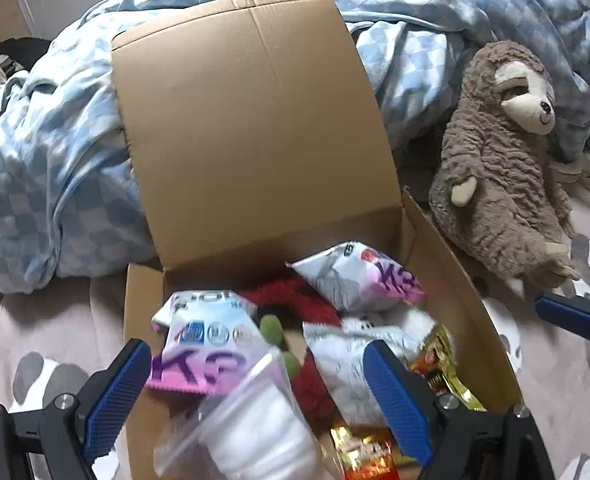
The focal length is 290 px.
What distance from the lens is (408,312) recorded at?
224mm

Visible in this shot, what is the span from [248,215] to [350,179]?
89 mm

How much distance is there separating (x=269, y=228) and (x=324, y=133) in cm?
9.1

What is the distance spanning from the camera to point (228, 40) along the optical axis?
0.657ft

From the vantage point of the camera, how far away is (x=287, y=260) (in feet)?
0.832

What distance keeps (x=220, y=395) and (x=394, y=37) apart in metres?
0.357

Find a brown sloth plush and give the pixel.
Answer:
(506,166)

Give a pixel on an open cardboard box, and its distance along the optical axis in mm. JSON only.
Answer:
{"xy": [468, 288], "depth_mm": 170}

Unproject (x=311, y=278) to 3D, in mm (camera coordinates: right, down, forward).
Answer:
(13, 31, 234)

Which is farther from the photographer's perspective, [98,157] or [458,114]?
[458,114]

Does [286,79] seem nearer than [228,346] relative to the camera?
No

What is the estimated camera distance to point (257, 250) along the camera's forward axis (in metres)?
0.241

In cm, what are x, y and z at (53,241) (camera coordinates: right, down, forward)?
(-26.9, -0.6, 24.2)

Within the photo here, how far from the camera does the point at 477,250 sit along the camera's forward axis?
0.252m

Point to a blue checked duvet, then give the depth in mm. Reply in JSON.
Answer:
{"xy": [52, 156], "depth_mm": 182}

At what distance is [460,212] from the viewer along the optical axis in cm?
26.6

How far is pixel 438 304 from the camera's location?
22.7 centimetres

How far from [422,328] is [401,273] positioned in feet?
0.154

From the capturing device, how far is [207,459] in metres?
0.123
